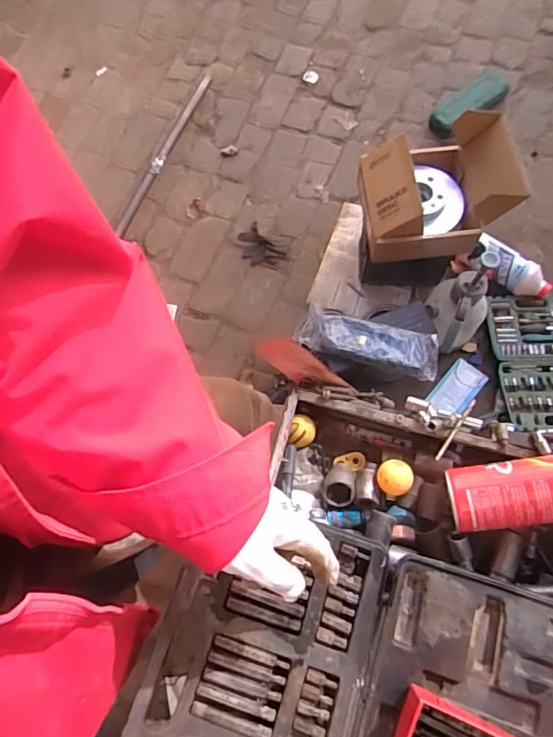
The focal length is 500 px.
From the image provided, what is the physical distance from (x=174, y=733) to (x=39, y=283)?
402mm

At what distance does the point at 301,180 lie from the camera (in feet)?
5.07

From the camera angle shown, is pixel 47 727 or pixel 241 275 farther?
pixel 241 275

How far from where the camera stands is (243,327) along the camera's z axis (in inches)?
55.48

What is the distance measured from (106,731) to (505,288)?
1.41 m

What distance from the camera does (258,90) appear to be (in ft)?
5.57

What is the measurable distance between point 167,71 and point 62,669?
1846mm

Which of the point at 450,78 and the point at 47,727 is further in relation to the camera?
the point at 450,78

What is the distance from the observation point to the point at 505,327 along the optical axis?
51.89 inches

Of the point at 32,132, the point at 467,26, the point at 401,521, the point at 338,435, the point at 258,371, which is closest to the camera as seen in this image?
the point at 32,132

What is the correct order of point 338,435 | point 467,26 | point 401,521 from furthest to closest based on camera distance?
point 467,26 > point 338,435 > point 401,521

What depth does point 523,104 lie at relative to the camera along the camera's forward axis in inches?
65.27

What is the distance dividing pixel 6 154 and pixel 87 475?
0.20 meters

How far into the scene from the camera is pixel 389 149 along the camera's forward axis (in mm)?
1197

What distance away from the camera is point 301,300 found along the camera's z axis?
143.8 cm

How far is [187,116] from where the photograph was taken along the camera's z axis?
5.295 feet

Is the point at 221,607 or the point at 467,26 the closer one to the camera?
the point at 221,607

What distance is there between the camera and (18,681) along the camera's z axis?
31.2 cm

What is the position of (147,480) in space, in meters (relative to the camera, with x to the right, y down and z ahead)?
(-0.087, 0.076, 0.334)

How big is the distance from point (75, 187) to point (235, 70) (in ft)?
5.63

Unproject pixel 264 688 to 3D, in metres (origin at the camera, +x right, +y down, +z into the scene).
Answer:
(-0.011, 0.293, 0.455)

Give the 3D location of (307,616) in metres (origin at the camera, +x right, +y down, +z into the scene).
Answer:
(0.030, 0.236, 0.472)

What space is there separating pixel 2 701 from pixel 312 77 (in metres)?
1.88
